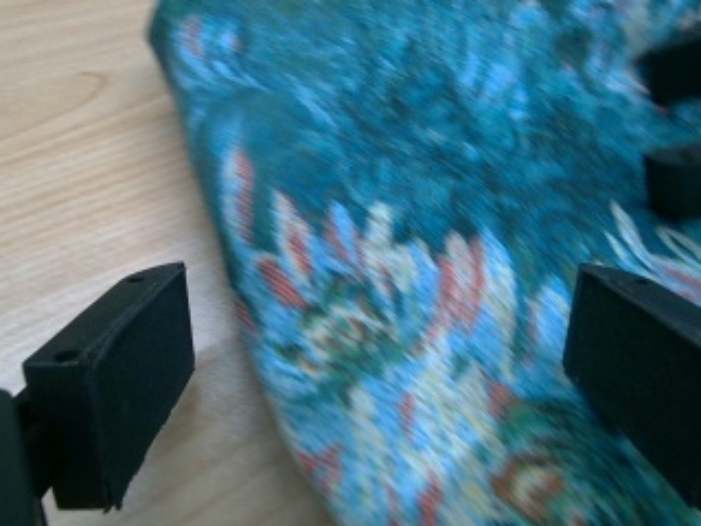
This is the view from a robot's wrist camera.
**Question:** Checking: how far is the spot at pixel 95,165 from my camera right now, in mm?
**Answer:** About 128 millimetres.

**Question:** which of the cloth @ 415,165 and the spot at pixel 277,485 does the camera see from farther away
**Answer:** The cloth @ 415,165.

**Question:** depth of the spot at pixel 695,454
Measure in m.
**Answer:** 0.064 metres from the camera.

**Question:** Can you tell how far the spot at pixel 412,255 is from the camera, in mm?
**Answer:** I'd say 113 millimetres.

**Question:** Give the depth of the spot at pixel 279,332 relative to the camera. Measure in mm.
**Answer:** Close to 99 millimetres.

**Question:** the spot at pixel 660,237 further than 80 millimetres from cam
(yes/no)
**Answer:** Yes

